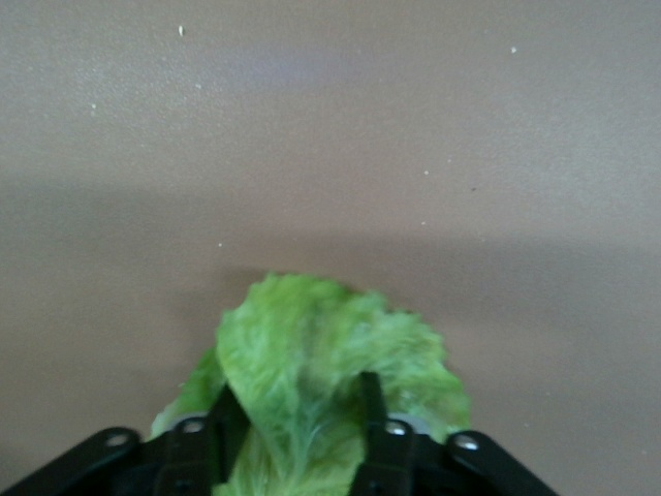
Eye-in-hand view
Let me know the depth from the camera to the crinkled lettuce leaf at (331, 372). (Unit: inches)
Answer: approx. 5.2 inches
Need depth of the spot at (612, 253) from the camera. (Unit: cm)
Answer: approx. 15.1 centimetres
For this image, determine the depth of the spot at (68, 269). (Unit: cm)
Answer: approx. 14.6 centimetres
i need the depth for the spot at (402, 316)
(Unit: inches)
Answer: approx. 5.9 inches
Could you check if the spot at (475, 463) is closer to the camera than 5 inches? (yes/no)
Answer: yes
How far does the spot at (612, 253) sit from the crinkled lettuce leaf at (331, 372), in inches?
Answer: approx. 4.6 inches
